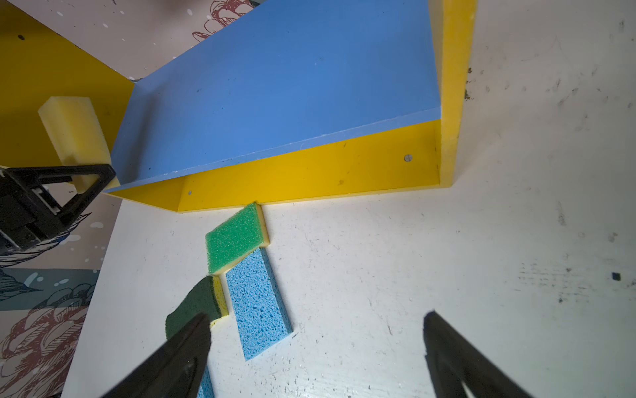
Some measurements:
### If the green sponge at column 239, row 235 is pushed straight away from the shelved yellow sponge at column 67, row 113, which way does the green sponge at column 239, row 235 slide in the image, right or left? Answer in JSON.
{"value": "right"}

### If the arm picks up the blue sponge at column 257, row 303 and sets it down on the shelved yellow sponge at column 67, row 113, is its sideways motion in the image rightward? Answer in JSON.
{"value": "no"}

